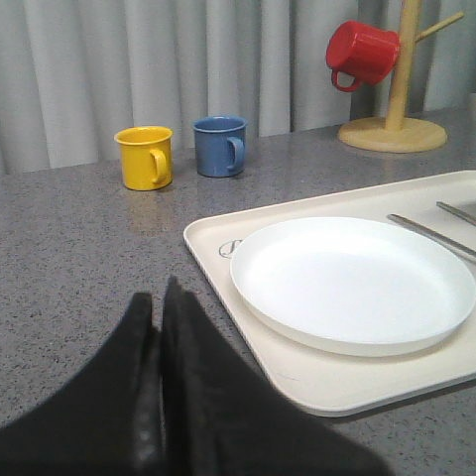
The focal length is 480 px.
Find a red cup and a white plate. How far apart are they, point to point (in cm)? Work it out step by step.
Red cup: at (362, 50), depth ≈ 65.0 cm
White plate: at (354, 287), depth ≈ 40.5 cm
Gap in the image plane ≈ 29.8 cm
Depth gap = 65.0 - 40.5 = 24.5 cm
Distance = √(gap in the image plane² + depth gap²) = √(29.8² + 24.5²) = 38.6 cm
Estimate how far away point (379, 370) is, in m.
0.32
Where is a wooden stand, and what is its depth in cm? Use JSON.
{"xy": [396, 133], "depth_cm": 73.2}
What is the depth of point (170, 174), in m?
0.65
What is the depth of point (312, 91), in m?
0.81
